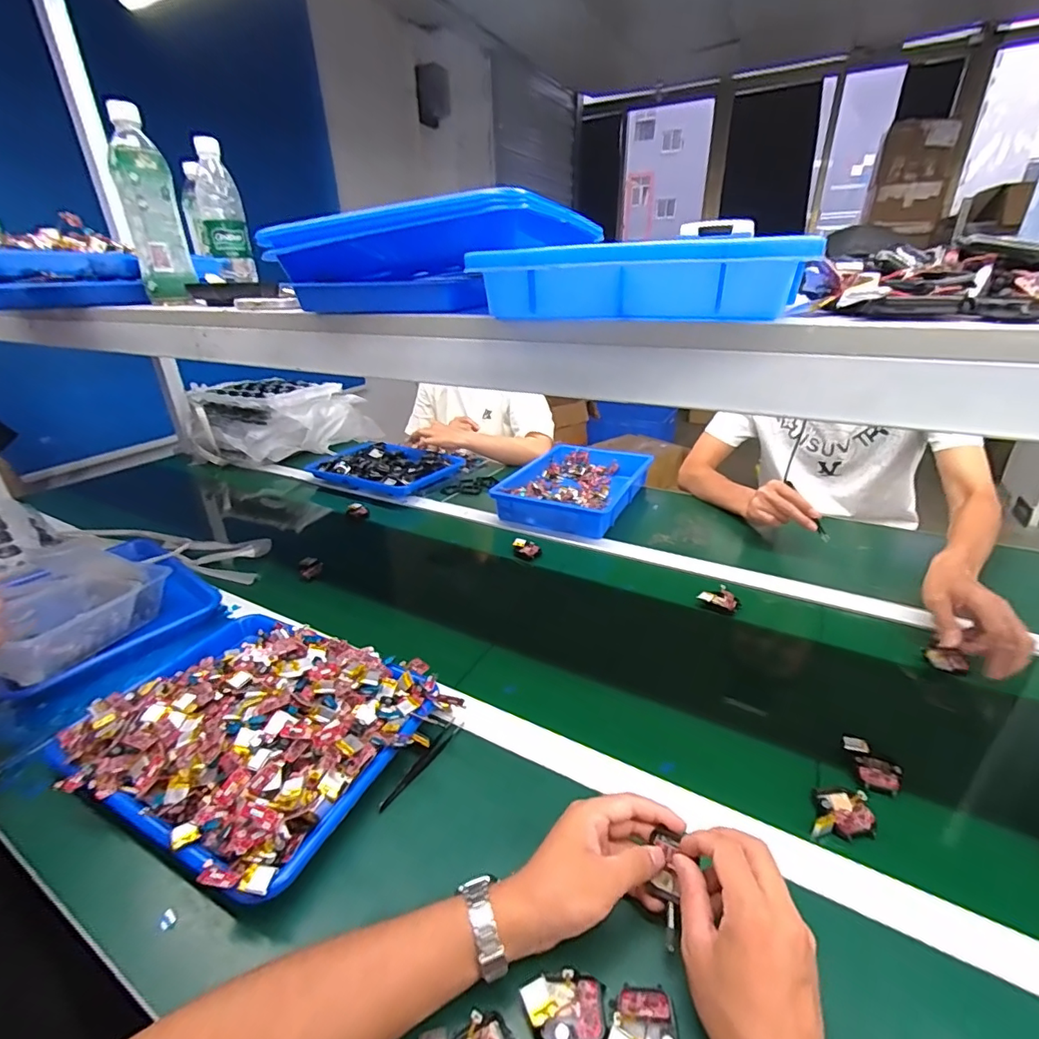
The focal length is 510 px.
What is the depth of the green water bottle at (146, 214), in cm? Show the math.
Edge pixels: (119, 99), (179, 305)
True size across the line of sight ≈ 26.9 cm
Size in the image = sqrt((179 - 119)^2 + (305 - 99)^2) = 215 px
Distance from the camera = focal length * true size / size in the image = 510 * 26.9 / 215 = 63.8 cm
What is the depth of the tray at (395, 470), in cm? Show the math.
Edge pixels: (309, 470), (464, 460)
True size across the line of sight ≈ 38.8 cm
Size in the image = sqrt((464 - 309)^2 + (470 - 460)^2) = 155 px
Distance from the camera = focal length * true size / size in the image = 510 * 38.8 / 155 = 127.7 cm
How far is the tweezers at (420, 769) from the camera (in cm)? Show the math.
Edge pixels: (454, 723), (379, 814)
True size across the line of sight ≈ 12.0 cm
Size in the image = sqrt((454 - 379)^2 + (814 - 723)^2) = 118 px
Distance from the camera = focal length * true size / size in the image = 510 * 12.0 / 118 = 51.9 cm
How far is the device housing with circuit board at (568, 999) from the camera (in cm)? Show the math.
Edge pixels: (522, 1002), (604, 1002)
True size across the line of sight ≈ 5.5 cm
Size in the image = 604 - 522 = 82 px
Distance from the camera = focal length * true size / size in the image = 510 * 5.5 / 82 = 34.2 cm
